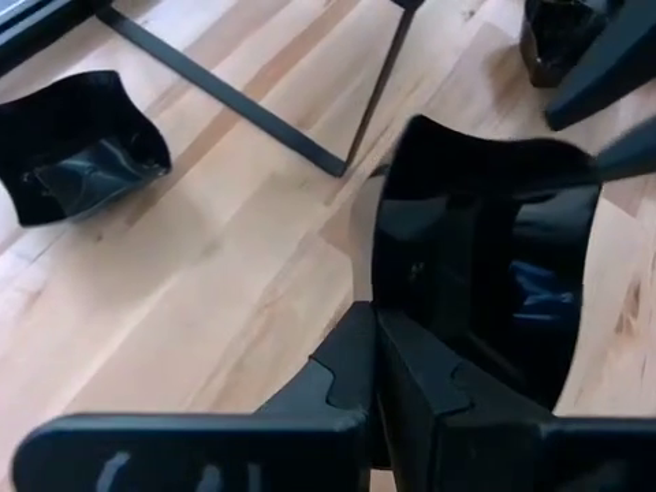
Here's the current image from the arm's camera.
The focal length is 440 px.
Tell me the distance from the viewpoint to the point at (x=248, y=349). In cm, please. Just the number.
26.4
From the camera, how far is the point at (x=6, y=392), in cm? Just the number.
23.4
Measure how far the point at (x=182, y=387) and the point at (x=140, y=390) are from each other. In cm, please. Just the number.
2.2
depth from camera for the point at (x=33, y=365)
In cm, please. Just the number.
24.1
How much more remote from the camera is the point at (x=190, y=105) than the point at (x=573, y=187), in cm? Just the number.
19.8
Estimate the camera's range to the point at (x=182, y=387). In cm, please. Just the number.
25.0
